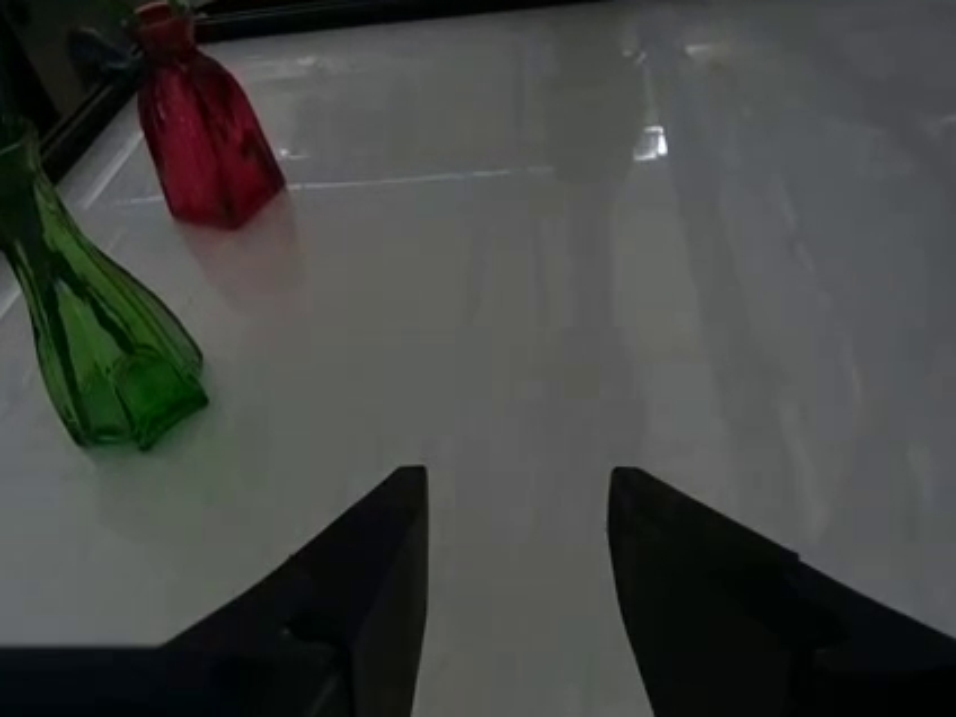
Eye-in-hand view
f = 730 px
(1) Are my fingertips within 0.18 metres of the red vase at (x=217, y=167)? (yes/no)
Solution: no
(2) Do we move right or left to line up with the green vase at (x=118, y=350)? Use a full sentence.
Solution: The green vase at (x=118, y=350) is positioned to the gripper's left.
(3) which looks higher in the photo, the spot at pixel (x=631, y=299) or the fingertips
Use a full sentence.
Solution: The spot at pixel (x=631, y=299) is higher in the photo.
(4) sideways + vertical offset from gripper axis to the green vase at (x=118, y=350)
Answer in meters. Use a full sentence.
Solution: The alignment correction needed for the green vase at (x=118, y=350) in the gripper's frame is 0.146 metres to the left and 0.032 metres down.
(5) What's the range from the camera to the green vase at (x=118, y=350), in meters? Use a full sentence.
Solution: Measured from the camera, the green vase at (x=118, y=350) is 0.288 metres away.
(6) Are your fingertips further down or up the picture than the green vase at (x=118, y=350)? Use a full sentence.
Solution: In the picture, the fingertips appear further down.
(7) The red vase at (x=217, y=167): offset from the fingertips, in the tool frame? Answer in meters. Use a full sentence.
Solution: The hand-frame displacement from the fingertips to the red vase at (x=217, y=167) is 0.143 metres to the left, 0.028 metres up and 0.312 metres forward.
